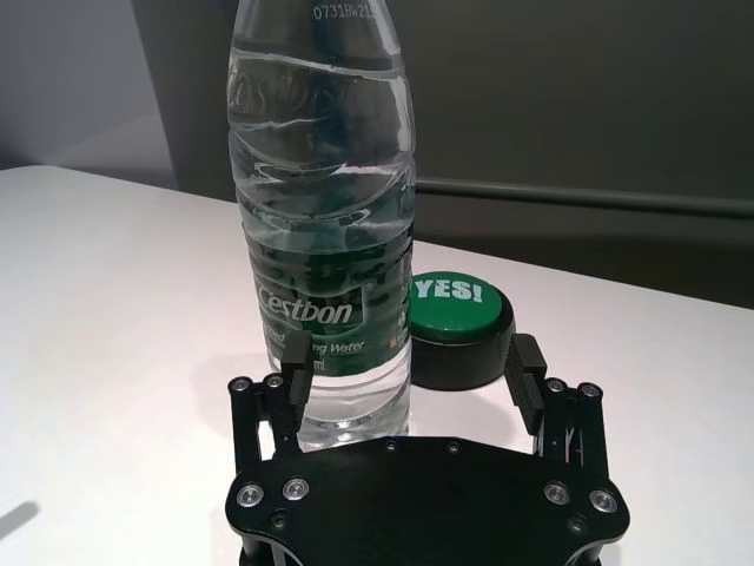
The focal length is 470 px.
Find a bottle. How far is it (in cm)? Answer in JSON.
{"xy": [324, 212], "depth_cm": 14.5}
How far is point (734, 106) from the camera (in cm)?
64.0
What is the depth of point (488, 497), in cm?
10.1
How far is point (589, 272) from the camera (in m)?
0.843
